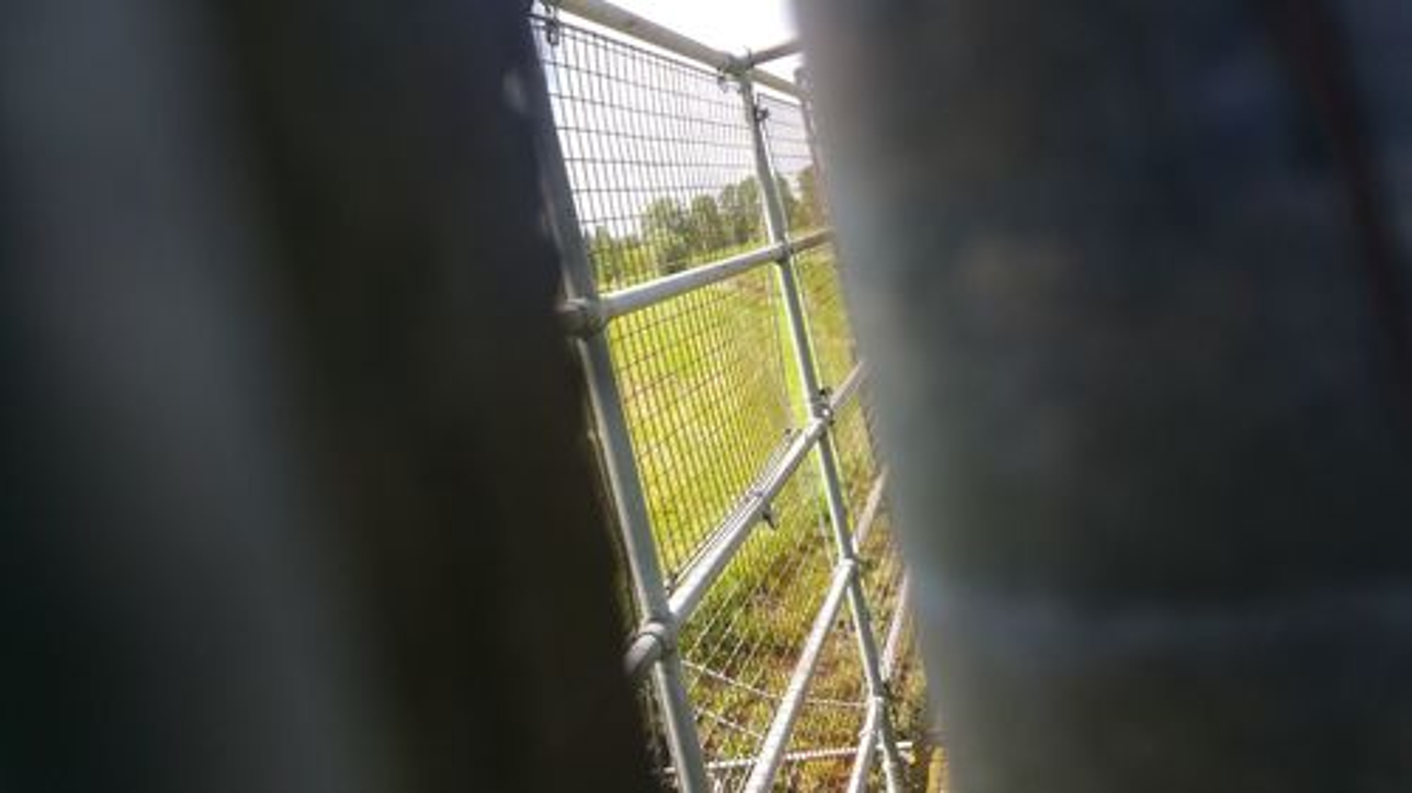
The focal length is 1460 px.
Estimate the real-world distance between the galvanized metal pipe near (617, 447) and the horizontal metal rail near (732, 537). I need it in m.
The distance is about 0.731 metres.
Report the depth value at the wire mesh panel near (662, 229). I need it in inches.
146.7 inches from the camera.
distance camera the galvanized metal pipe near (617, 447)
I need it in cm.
Depth: 304.9 centimetres.
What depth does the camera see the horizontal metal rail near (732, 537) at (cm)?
368.8 centimetres.
